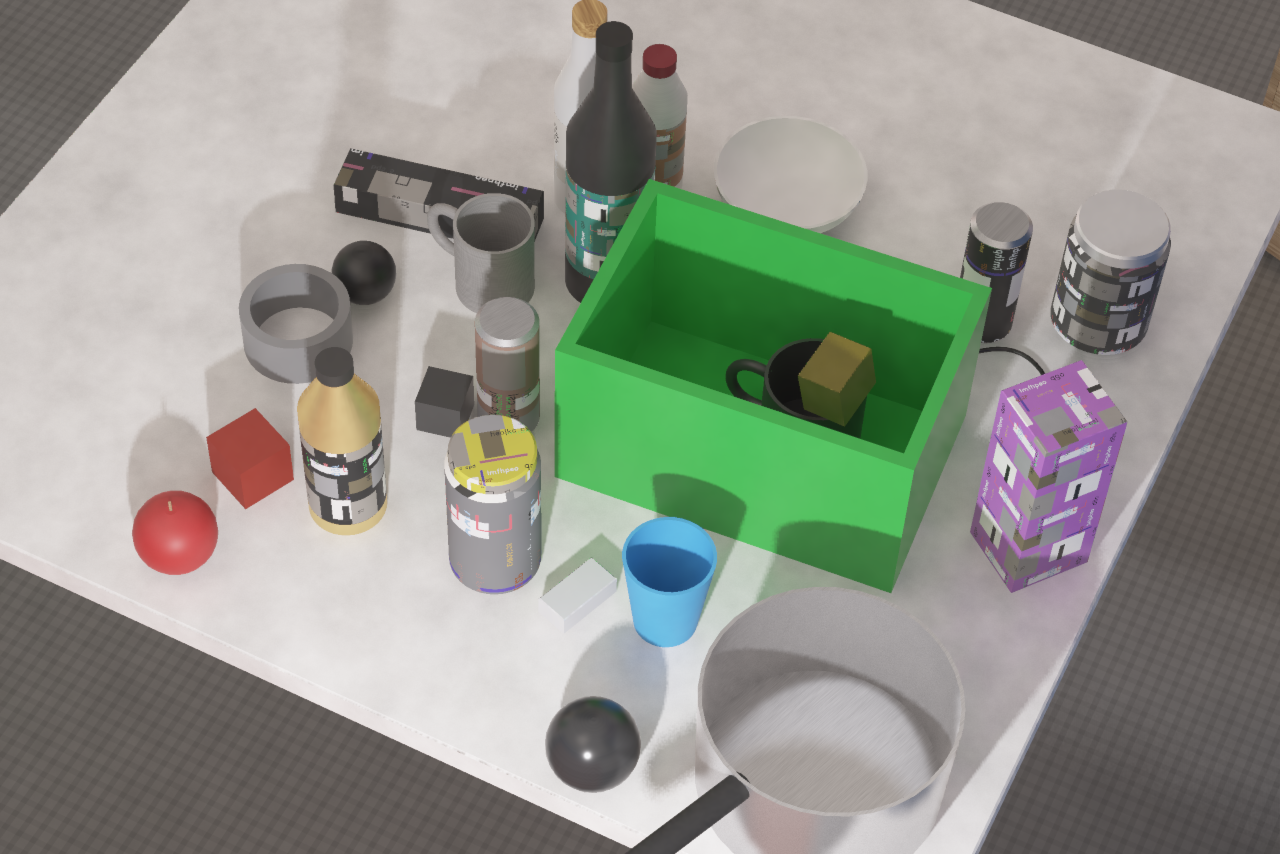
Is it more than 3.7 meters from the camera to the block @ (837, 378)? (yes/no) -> no
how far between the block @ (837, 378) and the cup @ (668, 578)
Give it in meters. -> around 0.21 meters
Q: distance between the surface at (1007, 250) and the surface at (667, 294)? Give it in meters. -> around 0.30 meters
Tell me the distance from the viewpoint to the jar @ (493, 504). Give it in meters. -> around 2.07 meters
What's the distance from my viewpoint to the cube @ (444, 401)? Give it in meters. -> around 2.25 meters
